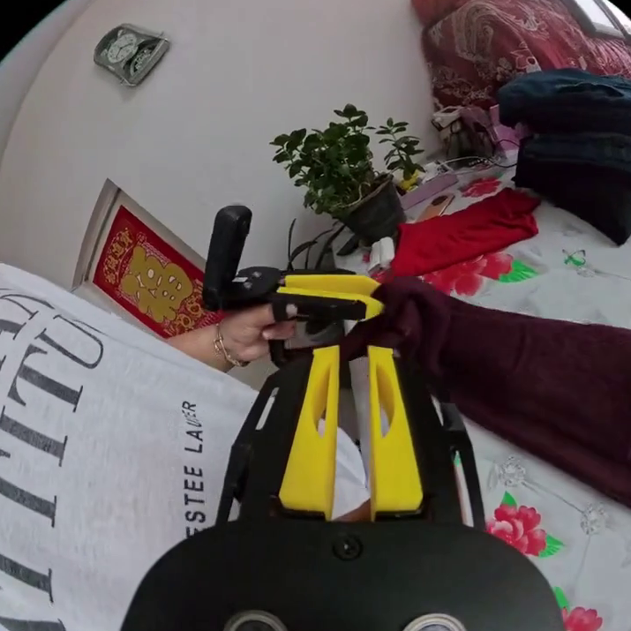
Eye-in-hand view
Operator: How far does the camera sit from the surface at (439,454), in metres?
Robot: 0.060 metres.
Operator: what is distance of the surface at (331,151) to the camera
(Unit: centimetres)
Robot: 62.3 centimetres or so.
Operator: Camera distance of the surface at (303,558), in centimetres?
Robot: Roughly 3.5 centimetres from the viewpoint.
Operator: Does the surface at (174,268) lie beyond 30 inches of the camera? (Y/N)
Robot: Y.
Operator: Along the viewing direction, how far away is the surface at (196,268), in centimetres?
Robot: Somewhere near 127.2 centimetres.
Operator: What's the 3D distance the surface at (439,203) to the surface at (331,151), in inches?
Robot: Just about 15.3 inches.
